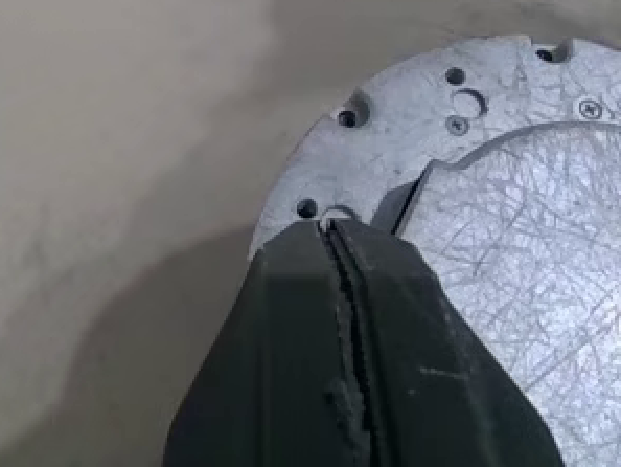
The depth of point 329,139 is 118 mm.
As the crow flies, point 42,296 to point 172,86 is 61 mm.
In the real scene, point 515,248 and point 329,139 are separated by 29 mm, point to point.
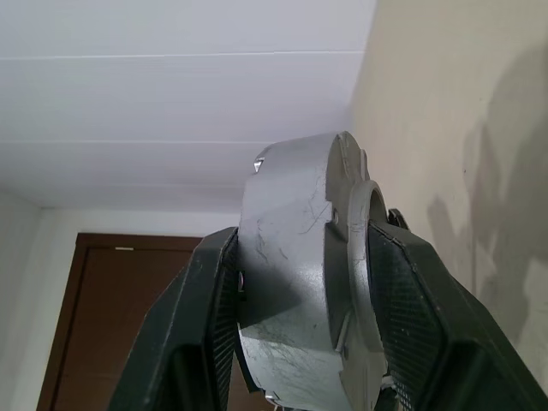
The depth of point 321,151 is 98 mm.
As the crow flies, the lid @ 287,283 to point 435,276 is 33 mm.
In the real scene, point 321,151 and point 366,280 are separated by 38 mm, point to point.
